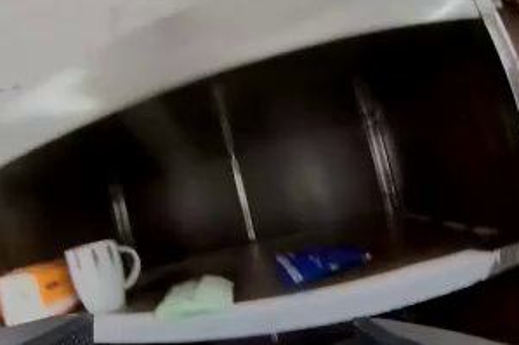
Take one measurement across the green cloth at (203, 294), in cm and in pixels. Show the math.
Physical size: about 9.5 cm
Edges: (158, 304), (233, 289)
Size in the image = sqrt((233 - 158)^2 + (304 - 289)^2) = 76 px
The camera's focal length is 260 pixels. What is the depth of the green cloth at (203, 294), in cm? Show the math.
Distance from the camera = focal length * physical size / size in the image = 260 * 9.5 / 76 = 32.5 cm
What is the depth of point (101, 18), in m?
2.235
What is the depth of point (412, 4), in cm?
18.3
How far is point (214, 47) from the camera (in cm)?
22.0
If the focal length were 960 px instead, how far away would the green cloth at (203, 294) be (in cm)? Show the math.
Distance from the camera = focal length * physical size / size in the image = 960 * 9.5 / 76 = 120.0 cm
